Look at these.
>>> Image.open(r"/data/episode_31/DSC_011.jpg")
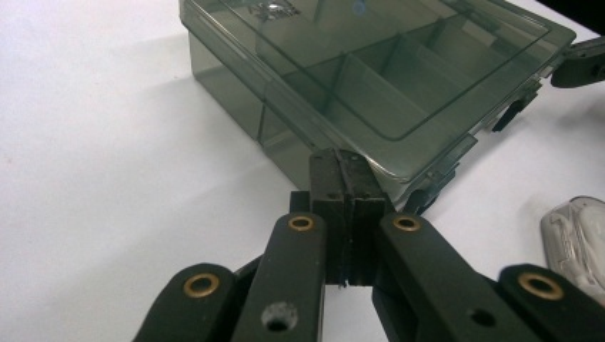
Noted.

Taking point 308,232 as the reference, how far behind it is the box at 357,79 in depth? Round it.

roughly 7 centimeters

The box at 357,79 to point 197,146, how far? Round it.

roughly 8 centimeters

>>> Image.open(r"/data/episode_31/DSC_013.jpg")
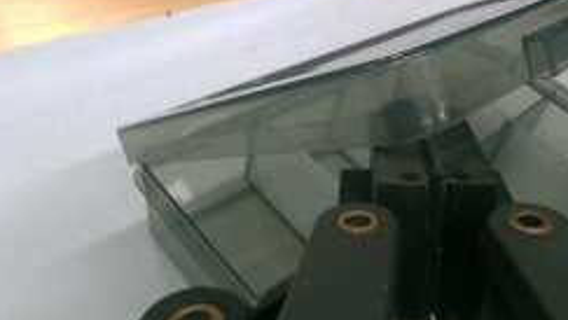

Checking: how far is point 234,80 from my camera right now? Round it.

roughly 27 centimeters

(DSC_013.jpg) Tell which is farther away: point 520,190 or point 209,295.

point 520,190

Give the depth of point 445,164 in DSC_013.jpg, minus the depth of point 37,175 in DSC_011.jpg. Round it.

-4 centimeters

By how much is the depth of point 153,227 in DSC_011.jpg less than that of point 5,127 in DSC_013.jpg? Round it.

12 centimeters

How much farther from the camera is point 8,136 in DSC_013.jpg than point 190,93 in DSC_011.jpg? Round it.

7 centimeters

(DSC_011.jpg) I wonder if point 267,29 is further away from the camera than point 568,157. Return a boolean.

false

